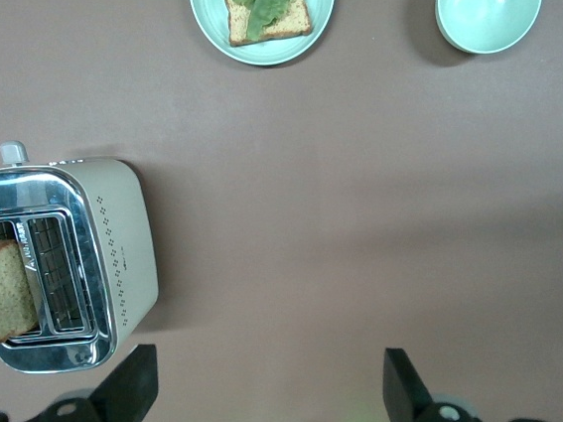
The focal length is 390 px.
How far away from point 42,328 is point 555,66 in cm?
78.6

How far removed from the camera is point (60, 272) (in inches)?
18.08

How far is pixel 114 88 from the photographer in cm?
57.9

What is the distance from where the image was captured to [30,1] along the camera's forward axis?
1.838 ft

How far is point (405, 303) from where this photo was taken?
63.0 cm

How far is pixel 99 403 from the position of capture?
0.377 ft

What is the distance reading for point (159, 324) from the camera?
0.65 m

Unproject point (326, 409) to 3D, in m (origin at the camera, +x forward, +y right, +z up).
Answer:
(0.669, 0.080, -0.354)

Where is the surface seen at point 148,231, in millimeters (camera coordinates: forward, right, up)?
(589, -201, -32)

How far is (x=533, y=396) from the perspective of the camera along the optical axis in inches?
25.84

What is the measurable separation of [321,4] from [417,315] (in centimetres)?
50.3

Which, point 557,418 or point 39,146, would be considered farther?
point 557,418

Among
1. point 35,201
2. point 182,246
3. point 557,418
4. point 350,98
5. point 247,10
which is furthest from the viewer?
point 557,418

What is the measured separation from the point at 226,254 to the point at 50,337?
0.26m

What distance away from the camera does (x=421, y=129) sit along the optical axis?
580 millimetres

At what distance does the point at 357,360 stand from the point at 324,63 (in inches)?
19.19

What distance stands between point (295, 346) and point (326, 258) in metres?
0.16

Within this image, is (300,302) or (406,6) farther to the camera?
(300,302)

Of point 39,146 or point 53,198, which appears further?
point 39,146

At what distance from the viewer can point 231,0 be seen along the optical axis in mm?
530

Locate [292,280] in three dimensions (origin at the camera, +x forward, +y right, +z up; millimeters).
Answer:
(627, 18, -114)

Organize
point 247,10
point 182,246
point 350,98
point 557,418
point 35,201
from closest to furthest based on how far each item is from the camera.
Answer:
1. point 35,201
2. point 247,10
3. point 350,98
4. point 182,246
5. point 557,418

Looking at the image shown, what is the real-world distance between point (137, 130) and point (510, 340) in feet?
2.31
